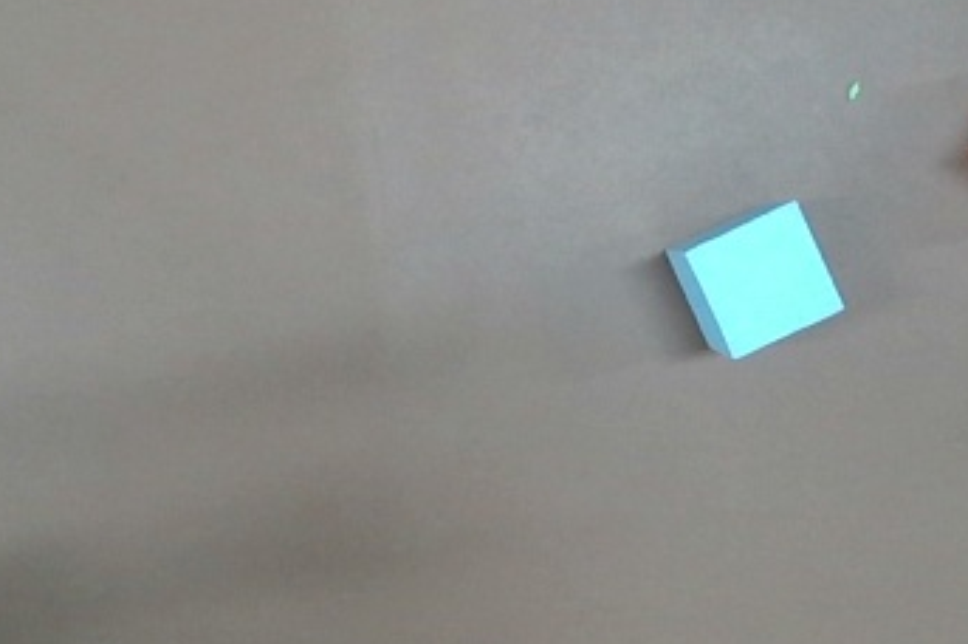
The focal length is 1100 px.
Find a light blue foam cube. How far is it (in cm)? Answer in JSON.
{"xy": [757, 281], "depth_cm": 51.9}
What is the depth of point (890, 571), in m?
0.592
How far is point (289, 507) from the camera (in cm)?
59.7
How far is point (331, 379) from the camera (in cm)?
59.1
